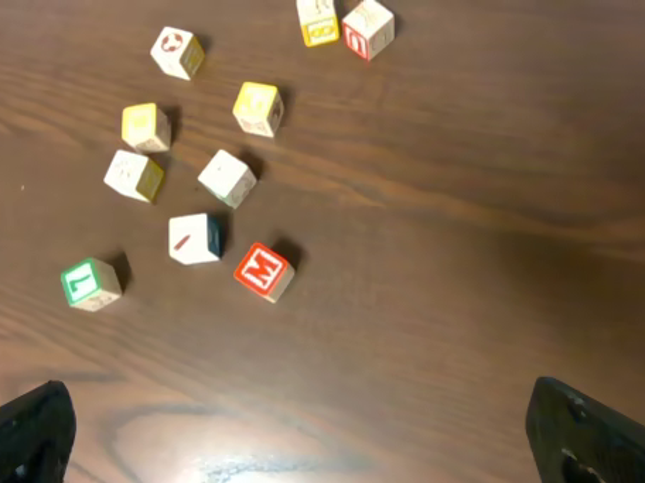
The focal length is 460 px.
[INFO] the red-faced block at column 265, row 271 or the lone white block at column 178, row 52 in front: red-faced block
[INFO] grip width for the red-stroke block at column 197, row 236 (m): 0.04
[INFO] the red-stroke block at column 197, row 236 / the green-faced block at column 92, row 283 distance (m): 0.09
